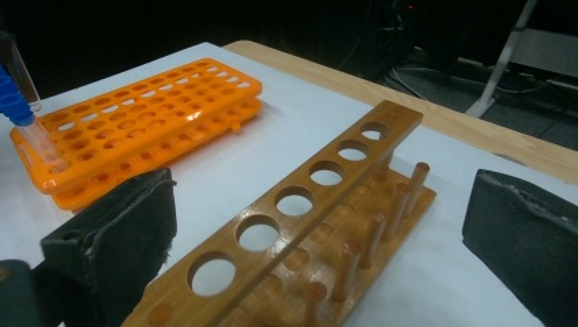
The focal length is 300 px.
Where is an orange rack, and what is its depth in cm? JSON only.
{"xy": [123, 132], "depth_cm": 29.0}
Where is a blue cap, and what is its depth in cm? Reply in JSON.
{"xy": [15, 108], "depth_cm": 20.5}
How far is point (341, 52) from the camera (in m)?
1.55
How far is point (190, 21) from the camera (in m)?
1.23
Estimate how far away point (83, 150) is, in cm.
27.1
